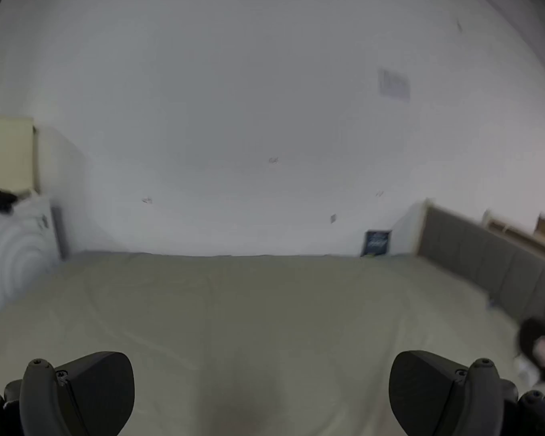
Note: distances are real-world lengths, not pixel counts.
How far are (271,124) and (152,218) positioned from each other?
0.77 meters

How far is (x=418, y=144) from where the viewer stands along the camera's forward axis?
119.6 centimetres

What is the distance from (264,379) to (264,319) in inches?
9.22

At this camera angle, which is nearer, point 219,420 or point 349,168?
point 219,420

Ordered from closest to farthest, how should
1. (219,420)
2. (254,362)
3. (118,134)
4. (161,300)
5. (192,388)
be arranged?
(219,420) < (192,388) < (254,362) < (161,300) < (118,134)

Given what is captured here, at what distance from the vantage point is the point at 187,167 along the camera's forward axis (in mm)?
1064

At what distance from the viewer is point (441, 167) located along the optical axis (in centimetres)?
125.3

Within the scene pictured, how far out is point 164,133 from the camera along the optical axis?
39.73 inches

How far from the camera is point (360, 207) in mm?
1236

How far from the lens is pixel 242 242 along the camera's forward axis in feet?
3.89

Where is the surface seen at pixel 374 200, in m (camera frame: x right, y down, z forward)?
(0.588, -0.111, 1.236)

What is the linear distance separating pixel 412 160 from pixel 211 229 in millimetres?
1243

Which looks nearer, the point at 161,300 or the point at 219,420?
the point at 219,420

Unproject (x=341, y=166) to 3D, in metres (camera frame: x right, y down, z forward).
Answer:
(0.368, -0.280, 1.168)

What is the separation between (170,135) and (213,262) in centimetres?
65.9

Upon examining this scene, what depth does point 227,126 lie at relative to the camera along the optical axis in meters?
1.05

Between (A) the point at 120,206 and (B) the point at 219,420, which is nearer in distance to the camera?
(B) the point at 219,420

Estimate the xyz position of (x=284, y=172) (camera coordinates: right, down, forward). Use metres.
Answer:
(0.061, -0.229, 1.138)

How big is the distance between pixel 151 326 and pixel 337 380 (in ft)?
1.69

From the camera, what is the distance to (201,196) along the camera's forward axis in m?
1.10

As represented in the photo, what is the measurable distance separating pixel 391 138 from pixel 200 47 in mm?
1139

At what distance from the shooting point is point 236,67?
984mm

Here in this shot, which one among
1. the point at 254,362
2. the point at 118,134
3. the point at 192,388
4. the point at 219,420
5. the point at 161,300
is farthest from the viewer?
the point at 118,134
